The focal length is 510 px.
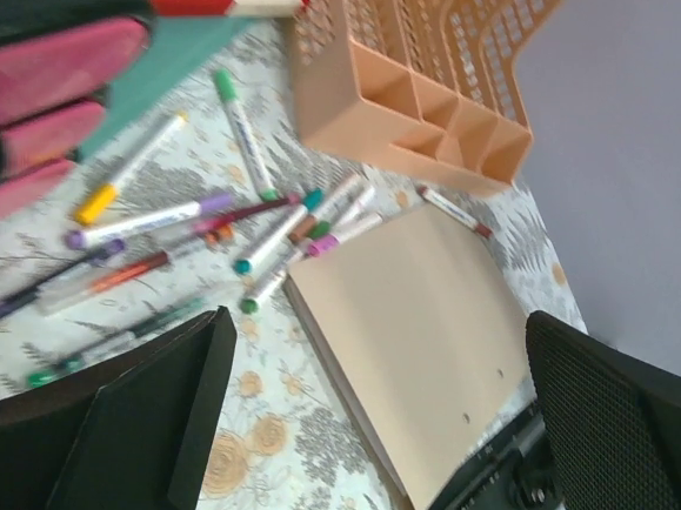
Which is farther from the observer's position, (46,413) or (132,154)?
(132,154)

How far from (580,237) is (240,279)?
0.657m

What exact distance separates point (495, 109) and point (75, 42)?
0.572 meters

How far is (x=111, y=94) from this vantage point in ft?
1.194

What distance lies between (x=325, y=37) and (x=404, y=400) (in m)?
0.349

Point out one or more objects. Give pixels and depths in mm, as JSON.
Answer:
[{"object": "markers", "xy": [261, 240], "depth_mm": 428}]

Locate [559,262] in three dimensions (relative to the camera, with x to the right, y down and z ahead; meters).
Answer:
(0.390, 0.014, 0.868)

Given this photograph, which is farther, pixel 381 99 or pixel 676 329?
pixel 676 329

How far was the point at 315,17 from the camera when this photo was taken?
1.630 ft

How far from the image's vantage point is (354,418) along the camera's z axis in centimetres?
42.9

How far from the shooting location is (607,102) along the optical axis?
0.770 metres

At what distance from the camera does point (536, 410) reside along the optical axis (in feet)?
2.021

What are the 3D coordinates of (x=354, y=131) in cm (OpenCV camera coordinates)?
(1.5, -11.8, 48.3)

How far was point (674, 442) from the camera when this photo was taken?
0.223ft

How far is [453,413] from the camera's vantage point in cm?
48.1

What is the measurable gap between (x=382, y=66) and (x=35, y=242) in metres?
0.331

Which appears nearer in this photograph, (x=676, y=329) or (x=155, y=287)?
(x=155, y=287)

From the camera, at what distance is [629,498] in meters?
0.081
